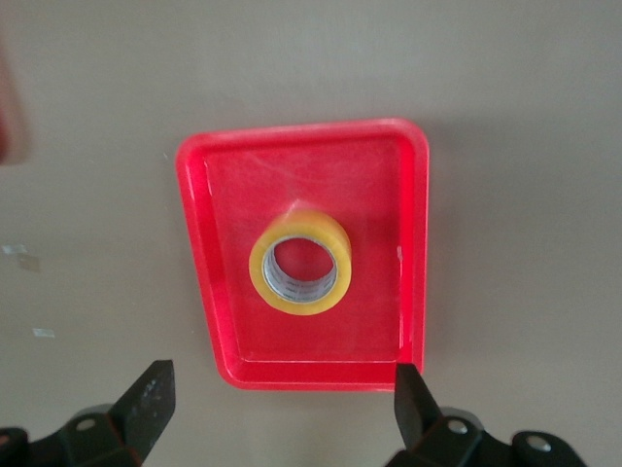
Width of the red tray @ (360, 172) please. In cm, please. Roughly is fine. 26 cm.
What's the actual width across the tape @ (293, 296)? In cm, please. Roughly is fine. 11 cm.
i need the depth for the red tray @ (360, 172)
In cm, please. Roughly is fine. 41 cm.
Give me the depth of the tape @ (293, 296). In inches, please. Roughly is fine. 17 in.
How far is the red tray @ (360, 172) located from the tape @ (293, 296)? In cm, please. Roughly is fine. 16 cm.
